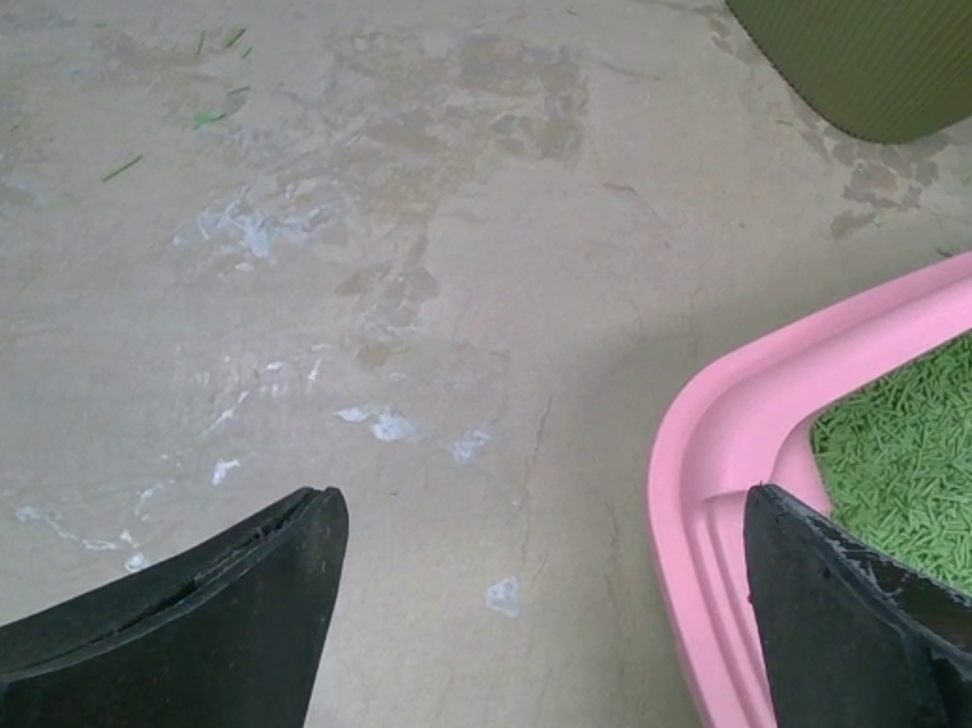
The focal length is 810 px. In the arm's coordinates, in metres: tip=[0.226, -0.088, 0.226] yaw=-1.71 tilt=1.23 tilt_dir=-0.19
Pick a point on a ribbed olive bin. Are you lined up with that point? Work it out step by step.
Ribbed olive bin: pixel (907, 8)
Where the gripper would land if lowered straight down: (477, 618)
Error right in the picture ≈ 0.187 m
Error up in the picture ≈ 0.280 m
Picture right, in the arm's axes = (cos(yaw), sin(yaw)) = (cos(-1.71), sin(-1.71)) = (-0.139, -0.990)
Picture up, in the arm's axes = (-sin(yaw), cos(yaw)) = (0.990, -0.139)
Move = error right × picture right + error up × picture up = 0.187 × (-0.139, -0.990) + 0.280 × (0.990, -0.139) = (0.251, -0.224) m
Goal = tip + move = (0.226, -0.088) + (0.251, -0.224) = (0.477, -0.312) m
Length of the move = √(0.251² + (-0.224)²) = 0.336 m
Lined up (within 0.02 m)? 0.336 ≥ 0.02, so no
